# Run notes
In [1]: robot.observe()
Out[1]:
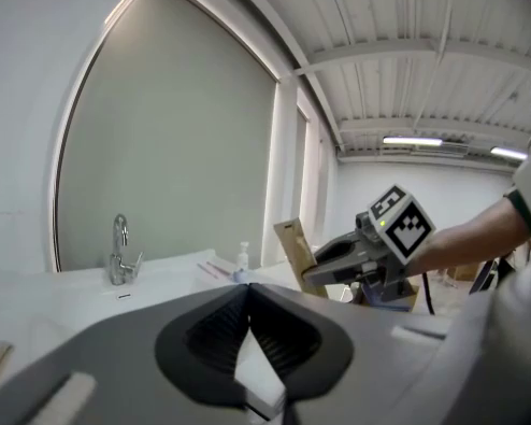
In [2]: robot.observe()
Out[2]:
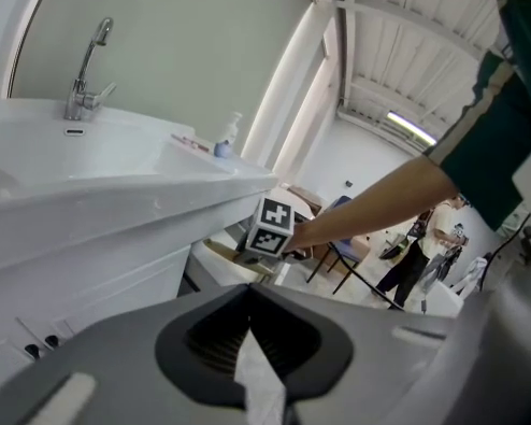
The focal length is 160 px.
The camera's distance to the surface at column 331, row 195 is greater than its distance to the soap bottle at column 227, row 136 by 148.6 in.
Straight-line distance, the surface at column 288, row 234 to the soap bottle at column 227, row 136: 16.4 in.
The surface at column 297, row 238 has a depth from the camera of 12.1 in.
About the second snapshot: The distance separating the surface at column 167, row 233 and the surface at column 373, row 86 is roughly 148.0 in.
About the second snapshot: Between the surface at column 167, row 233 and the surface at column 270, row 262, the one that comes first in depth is the surface at column 167, row 233.
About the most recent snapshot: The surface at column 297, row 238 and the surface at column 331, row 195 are 171.8 in apart.
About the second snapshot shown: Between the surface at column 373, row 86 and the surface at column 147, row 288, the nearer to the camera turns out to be the surface at column 147, row 288.
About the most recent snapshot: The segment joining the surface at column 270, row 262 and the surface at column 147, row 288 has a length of 10.2 in.
